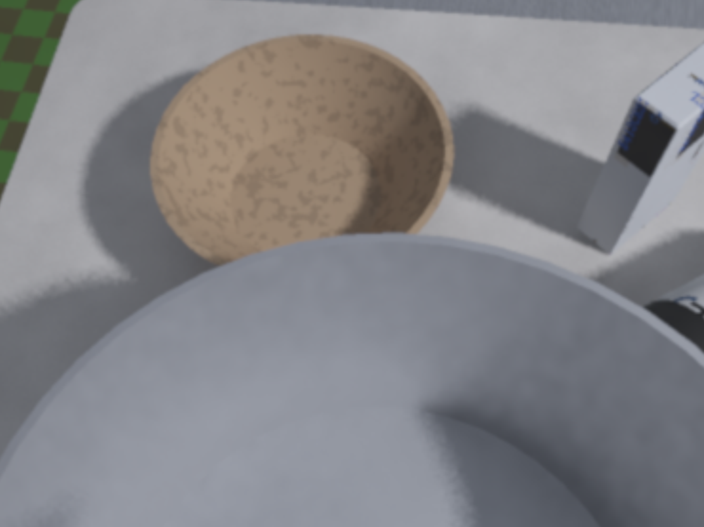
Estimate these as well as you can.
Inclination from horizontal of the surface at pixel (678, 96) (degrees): 0
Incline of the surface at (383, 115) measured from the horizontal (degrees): 52
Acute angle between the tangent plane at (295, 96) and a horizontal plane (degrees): 52
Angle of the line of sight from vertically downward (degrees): 30
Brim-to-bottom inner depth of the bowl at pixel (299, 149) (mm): 26
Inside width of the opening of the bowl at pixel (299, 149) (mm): 92
